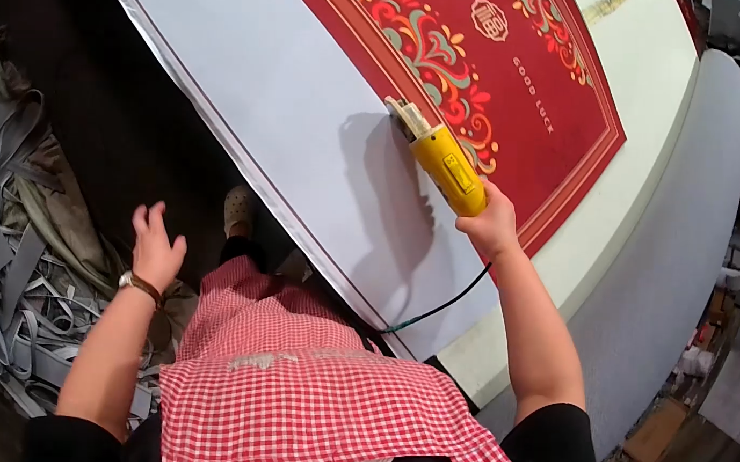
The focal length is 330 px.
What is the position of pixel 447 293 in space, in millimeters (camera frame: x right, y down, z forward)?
(142, 114, 587)

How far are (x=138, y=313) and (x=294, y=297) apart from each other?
14.45 inches

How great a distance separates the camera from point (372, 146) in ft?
1.618

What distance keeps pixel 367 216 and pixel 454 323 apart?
0.953 feet

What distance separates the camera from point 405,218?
0.529 meters

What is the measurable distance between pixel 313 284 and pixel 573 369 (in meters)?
0.640

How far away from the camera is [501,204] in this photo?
41.8 centimetres

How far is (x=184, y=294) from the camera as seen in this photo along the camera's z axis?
3.475ft

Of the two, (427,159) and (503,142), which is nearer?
(427,159)

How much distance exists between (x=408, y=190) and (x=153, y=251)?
1.261 feet

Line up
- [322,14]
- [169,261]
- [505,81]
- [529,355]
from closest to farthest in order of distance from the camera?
[529,355]
[169,261]
[322,14]
[505,81]

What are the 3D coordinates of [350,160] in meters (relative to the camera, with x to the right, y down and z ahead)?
(-0.029, -0.107, 0.492)

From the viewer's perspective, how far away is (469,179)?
1.424 ft

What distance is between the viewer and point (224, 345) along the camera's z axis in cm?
41.7

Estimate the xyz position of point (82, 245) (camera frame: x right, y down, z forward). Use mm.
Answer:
(-1022, 67, 852)

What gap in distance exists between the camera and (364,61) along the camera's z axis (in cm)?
46.0

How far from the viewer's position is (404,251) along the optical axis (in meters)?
0.542

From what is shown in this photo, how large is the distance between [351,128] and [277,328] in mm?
315

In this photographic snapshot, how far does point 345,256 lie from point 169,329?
1008mm

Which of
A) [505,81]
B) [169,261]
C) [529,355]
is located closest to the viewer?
[529,355]

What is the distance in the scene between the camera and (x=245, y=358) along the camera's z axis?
0.802 ft

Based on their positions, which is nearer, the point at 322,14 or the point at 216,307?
the point at 322,14

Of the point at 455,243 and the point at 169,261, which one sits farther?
the point at 455,243
